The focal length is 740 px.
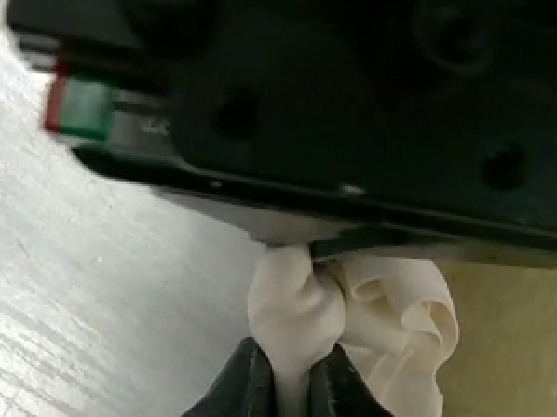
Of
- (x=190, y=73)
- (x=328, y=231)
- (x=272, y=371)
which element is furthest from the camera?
(x=272, y=371)

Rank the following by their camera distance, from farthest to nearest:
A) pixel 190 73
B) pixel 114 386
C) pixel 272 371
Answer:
pixel 114 386 → pixel 272 371 → pixel 190 73

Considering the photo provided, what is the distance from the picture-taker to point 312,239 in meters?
0.126

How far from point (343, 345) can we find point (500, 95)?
0.093 meters

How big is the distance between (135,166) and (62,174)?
0.293 ft

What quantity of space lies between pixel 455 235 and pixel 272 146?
2.6 centimetres

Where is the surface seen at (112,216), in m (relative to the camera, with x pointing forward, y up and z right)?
(0.154, -0.002, -0.034)

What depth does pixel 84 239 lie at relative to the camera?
153mm

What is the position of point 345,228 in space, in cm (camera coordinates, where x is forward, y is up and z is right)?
(10.3, -0.3, 0.9)

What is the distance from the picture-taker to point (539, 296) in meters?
0.162

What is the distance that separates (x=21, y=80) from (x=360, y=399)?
0.319 feet

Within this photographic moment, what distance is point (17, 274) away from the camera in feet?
0.496

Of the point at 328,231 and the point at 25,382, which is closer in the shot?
the point at 328,231

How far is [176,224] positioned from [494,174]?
10.6 cm

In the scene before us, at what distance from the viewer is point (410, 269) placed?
5.38 inches

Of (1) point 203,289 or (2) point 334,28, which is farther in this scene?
(1) point 203,289

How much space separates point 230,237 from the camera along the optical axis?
156mm

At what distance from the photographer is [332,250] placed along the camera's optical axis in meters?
0.125

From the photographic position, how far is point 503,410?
0.159 m

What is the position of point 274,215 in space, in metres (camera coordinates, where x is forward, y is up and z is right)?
(0.093, -0.001, 0.000)

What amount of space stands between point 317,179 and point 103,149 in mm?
21

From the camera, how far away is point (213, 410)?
0.332 ft
